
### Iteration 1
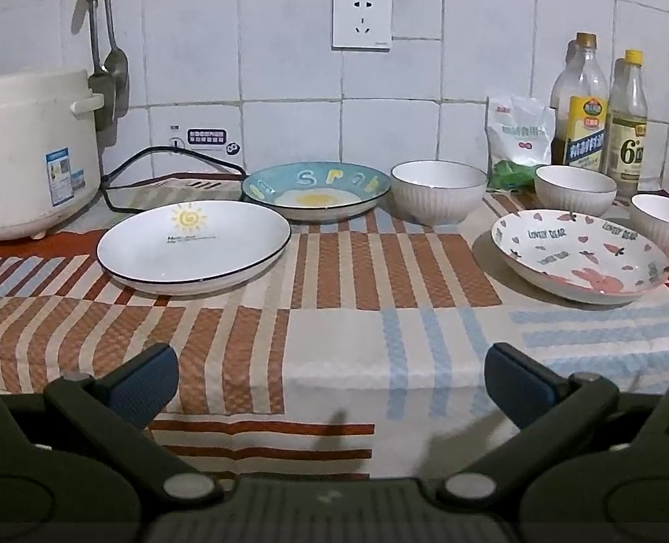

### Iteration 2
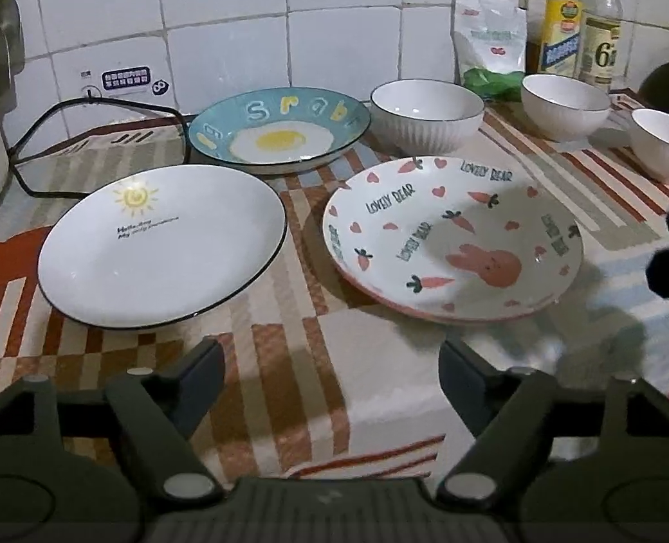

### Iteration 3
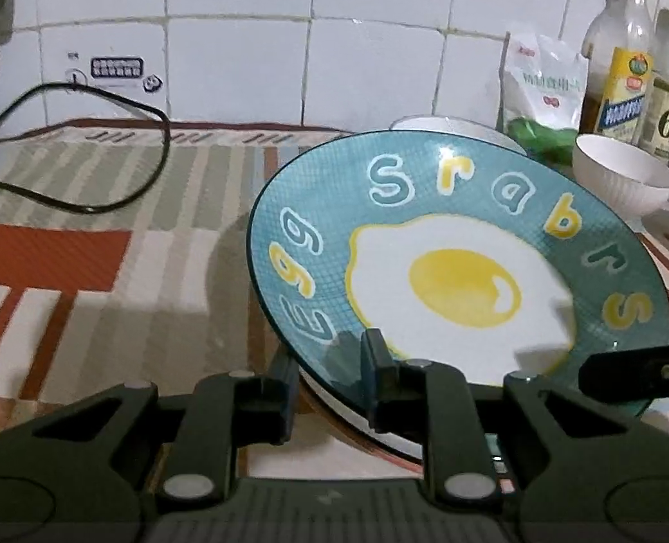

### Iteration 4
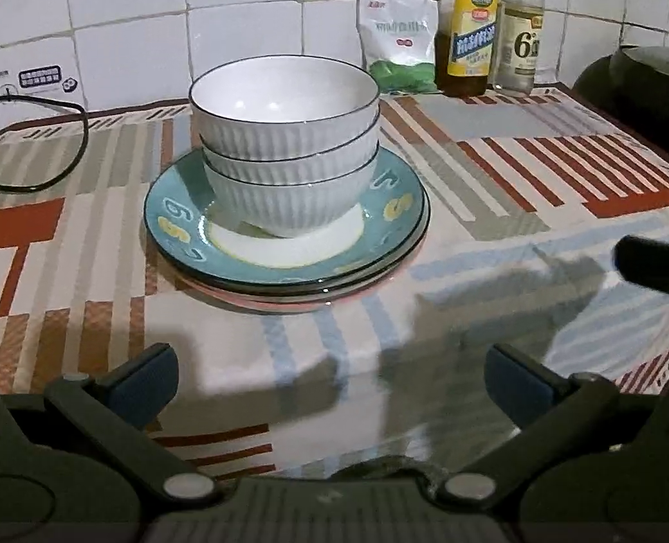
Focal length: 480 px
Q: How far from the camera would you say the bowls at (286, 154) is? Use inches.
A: 10.2 inches.
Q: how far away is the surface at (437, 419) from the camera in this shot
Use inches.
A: 13.9 inches.
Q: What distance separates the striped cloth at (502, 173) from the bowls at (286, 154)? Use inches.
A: 11.5 inches.
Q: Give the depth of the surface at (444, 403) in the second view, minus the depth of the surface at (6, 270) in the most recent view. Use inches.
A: -1.9 inches.
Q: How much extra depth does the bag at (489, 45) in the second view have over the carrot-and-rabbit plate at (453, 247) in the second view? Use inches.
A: 8.4 inches.
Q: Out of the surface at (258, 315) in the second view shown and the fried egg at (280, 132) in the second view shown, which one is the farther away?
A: The fried egg at (280, 132) in the second view shown.
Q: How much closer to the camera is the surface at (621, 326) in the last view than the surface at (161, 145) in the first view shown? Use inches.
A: 12.9 inches.
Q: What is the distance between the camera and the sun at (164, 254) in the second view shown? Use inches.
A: 14.9 inches.
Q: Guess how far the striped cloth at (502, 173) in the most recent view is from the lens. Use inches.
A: 18.4 inches.
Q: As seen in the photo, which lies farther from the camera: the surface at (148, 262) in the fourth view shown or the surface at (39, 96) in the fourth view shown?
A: The surface at (39, 96) in the fourth view shown.
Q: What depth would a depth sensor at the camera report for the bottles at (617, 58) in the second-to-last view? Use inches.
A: 17.6 inches.
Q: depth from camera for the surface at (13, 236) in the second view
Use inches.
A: 15.7 inches.
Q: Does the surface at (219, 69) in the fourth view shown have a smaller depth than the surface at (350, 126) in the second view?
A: Yep.
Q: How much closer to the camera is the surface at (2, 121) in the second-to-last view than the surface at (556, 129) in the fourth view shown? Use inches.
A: 4.7 inches.
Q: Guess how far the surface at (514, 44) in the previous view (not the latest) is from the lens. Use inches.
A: 19.0 inches.
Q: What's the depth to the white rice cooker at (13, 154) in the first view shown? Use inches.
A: 17.9 inches.
